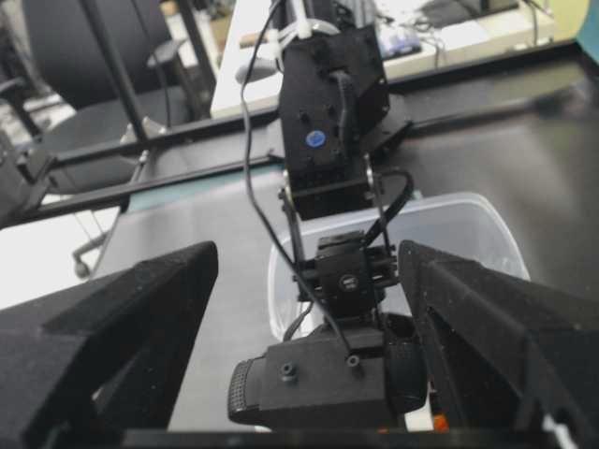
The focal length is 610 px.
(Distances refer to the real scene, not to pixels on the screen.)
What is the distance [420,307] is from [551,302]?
41 millimetres

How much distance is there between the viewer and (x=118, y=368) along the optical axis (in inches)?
3.77

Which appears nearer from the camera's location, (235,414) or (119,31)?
(235,414)

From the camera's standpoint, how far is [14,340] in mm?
85

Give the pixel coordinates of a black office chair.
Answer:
(84, 65)

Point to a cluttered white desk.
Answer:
(449, 34)

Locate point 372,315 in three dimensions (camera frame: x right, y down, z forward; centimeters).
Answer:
(3.7, 4.0, 29.3)

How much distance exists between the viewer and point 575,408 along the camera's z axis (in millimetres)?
78

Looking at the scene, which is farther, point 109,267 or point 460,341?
point 109,267

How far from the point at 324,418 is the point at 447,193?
0.40 meters

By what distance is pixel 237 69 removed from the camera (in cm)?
110.7

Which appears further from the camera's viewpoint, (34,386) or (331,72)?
(331,72)

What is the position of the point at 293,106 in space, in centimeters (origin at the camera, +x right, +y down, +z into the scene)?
(-0.1, -7.7, 36.9)

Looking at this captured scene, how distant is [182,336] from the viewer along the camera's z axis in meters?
0.13

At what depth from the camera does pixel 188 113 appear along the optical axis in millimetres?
1519

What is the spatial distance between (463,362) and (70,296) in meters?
0.08

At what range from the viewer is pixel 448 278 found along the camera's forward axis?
11.5cm

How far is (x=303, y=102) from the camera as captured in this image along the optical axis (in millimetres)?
370
